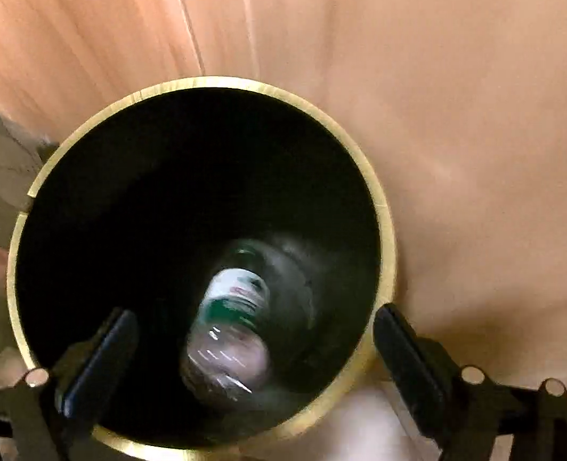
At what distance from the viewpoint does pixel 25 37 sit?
35.7 cm

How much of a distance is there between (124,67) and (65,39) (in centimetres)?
14.6

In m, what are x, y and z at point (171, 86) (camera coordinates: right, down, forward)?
(-0.071, -0.093, 0.188)

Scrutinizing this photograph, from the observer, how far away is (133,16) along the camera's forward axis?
0.45m

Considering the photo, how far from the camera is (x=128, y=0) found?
42.3cm

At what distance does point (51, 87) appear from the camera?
1.541 ft

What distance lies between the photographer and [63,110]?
0.53 metres

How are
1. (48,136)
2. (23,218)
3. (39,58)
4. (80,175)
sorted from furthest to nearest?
(48,136) → (39,58) → (80,175) → (23,218)

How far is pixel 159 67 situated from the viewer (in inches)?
23.09

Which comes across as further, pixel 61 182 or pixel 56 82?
pixel 56 82

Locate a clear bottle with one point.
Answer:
(234, 329)

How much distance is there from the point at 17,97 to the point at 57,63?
0.361ft

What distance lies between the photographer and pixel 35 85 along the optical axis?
0.44 meters

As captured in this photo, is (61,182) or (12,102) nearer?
(61,182)

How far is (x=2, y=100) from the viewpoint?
1.371 ft

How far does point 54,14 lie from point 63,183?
440 mm

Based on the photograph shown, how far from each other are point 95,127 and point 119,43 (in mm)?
454

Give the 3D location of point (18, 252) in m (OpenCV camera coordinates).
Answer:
(-0.162, 0.016, 0.154)
